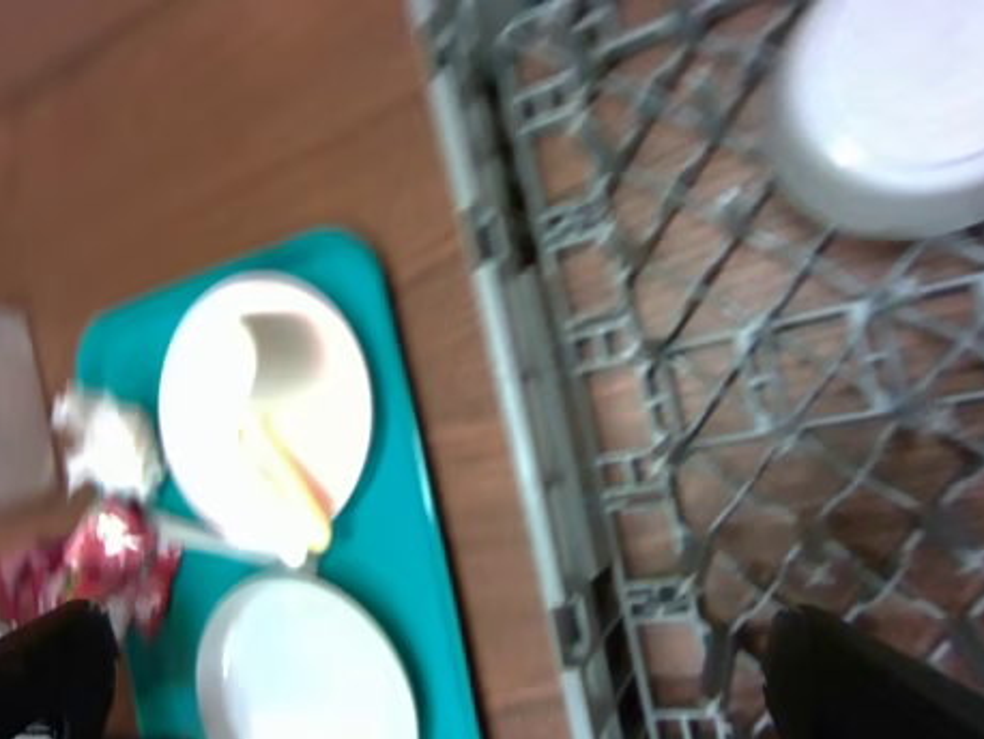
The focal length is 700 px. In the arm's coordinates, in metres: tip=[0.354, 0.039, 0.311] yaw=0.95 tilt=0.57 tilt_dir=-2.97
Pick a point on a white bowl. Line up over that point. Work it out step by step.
White bowl: pixel (933, 89)
Where the gripper would land: (679, 430)
Offset right in the image ≈ 0.095 m
Offset up in the image ≈ 0.137 m
Image right, in the arm's axes = (cos(yaw), sin(yaw)) = (cos(0.95), sin(0.95)) = (0.582, 0.813)
Image up, in the arm's axes = (-sin(yaw), cos(yaw)) = (-0.813, 0.582)
Move = offset right × image right + offset up × image up = 0.095 × (0.582, 0.813) + 0.137 × (-0.813, 0.582) = (-0.056, 0.157) m
Target = tip + move = (0.354, 0.039) + (-0.056, 0.157) = (0.298, 0.196) m
Length of the move = √((-0.056)² + 0.157²) = 0.167 m
Lined up to begin with (within 0.02 m)? 0.167 ≥ 0.02, so no
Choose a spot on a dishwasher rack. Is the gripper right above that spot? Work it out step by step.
Dishwasher rack: pixel (819, 407)
Where the gripper would land: (679, 430)
Offset right in the image ≈ 0.067 m
Offset up in the image ≈ 0.015 m
Image right, in the arm's axes = (cos(yaw), sin(yaw)) = (cos(0.95), sin(0.95)) = (0.582, 0.813)
Image up, in the arm's axes = (-sin(yaw), cos(yaw)) = (-0.813, 0.582)
Move = offset right × image right + offset up × image up = 0.067 × (0.582, 0.813) + 0.015 × (-0.813, 0.582) = (0.027, 0.063) m
Target = tip + move = (0.354, 0.039) + (0.027, 0.063) = (0.381, 0.102) m
Length of the move = √(0.027² + 0.063²) = 0.069 m
Lined up (within 0.02 m)? 0.069 ≥ 0.02, so no
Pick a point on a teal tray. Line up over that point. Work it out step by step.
Teal tray: pixel (385, 561)
Where the gripper would land: (679, 430)
Offset right in the image ≈ -0.187 m
Offset up in the image ≈ -0.098 m
Image right, in the arm's axes = (cos(yaw), sin(yaw)) = (cos(0.95), sin(0.95)) = (0.582, 0.813)
Image up, in the arm's axes = (-sin(yaw), cos(yaw)) = (-0.813, 0.582)
Move = offset right × image right + offset up × image up = -0.187 × (0.582, 0.813) + (-0.098) × (-0.813, 0.582) = (-0.029, -0.209) m
Target = tip + move = (0.354, 0.039) + (-0.029, -0.209) = (0.325, -0.170) m
Length of the move = √((-0.029)² + (-0.209)²) = 0.211 m
Lined up to begin with (within 0.02 m)? 0.211 ≥ 0.02, so no
